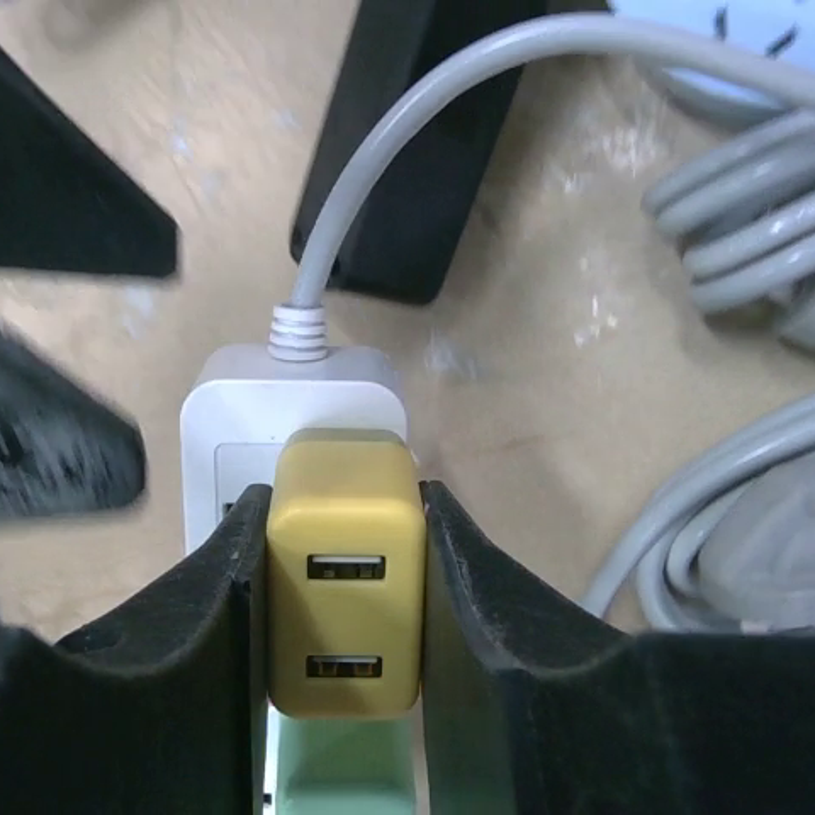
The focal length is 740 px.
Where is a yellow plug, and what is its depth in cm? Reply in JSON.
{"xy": [345, 513], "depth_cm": 11.5}
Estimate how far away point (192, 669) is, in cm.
6.5
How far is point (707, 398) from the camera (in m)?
0.204
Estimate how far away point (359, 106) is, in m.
0.204
